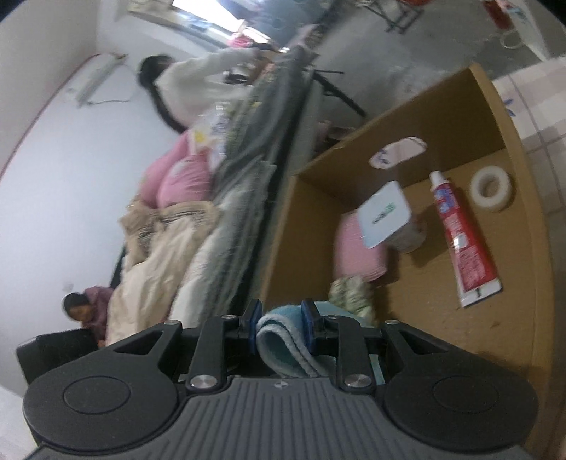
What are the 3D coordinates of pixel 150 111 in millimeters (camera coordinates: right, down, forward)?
(-1468, -1450, 2412)

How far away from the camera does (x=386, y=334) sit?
8.0cm

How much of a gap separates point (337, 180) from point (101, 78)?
3334 mm

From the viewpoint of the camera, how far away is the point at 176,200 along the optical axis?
857mm

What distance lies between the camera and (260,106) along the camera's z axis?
2.626ft

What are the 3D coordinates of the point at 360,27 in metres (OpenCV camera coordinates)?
(0.721, -2.001, 1.772)

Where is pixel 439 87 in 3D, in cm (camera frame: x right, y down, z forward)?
(14.6, -14.4, 18.4)

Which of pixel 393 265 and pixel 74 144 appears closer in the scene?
pixel 393 265

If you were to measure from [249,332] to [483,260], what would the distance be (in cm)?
21.7

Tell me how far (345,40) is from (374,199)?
2548 millimetres

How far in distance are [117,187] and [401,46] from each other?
261.8 centimetres

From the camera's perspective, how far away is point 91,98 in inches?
80.56

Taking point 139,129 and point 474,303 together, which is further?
point 139,129

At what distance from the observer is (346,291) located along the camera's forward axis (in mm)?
281

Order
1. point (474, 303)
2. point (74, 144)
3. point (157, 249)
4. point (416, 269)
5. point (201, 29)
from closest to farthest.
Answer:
point (474, 303) < point (416, 269) < point (157, 249) < point (74, 144) < point (201, 29)

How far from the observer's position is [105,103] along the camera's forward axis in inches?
84.35

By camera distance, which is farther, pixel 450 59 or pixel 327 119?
pixel 327 119

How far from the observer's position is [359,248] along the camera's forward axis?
0.31m

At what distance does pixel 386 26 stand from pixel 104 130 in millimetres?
2790

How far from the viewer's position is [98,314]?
1394 mm

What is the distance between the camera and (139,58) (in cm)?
221.7

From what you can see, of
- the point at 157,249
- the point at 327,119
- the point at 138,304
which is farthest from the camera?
the point at 327,119

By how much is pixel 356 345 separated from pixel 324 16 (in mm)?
3842
